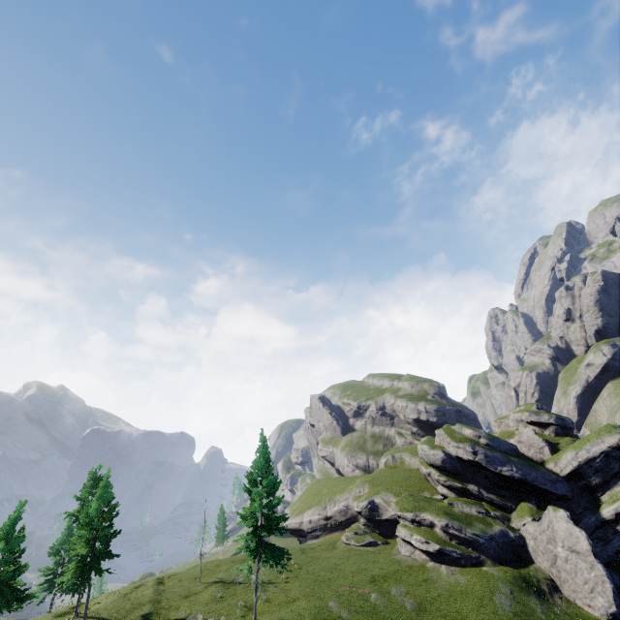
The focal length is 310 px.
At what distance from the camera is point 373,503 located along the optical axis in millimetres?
49750

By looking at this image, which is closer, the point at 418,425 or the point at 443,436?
the point at 443,436

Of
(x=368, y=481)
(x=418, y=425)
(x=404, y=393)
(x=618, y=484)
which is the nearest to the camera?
(x=618, y=484)

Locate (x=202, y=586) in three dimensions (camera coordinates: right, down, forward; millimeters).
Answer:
(-12582, 32509, 36438)

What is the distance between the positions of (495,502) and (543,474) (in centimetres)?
750

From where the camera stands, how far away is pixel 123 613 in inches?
1238

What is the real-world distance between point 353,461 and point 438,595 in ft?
120

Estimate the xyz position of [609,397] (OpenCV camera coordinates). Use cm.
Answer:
(6426, 1879, 6644)

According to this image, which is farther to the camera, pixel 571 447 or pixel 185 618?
pixel 571 447

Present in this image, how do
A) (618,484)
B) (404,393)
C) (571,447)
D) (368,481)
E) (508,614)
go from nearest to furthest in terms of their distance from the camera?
(508,614)
(618,484)
(571,447)
(368,481)
(404,393)

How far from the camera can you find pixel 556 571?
34500 millimetres

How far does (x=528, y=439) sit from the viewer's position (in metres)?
48.1

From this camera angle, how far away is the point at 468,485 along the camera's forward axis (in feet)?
146

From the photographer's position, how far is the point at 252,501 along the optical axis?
29438mm

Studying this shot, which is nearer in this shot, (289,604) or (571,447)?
(289,604)

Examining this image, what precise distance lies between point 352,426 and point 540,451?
4111 centimetres

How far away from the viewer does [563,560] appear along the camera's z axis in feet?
112

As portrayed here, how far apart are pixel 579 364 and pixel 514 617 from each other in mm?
68913

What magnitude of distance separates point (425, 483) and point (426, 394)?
27.3 meters

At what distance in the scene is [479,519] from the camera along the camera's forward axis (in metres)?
40.4

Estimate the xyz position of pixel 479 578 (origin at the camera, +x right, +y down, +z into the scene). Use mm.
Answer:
(18541, 29484, 34000)

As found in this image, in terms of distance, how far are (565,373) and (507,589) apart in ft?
210

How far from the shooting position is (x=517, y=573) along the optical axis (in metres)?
35.1
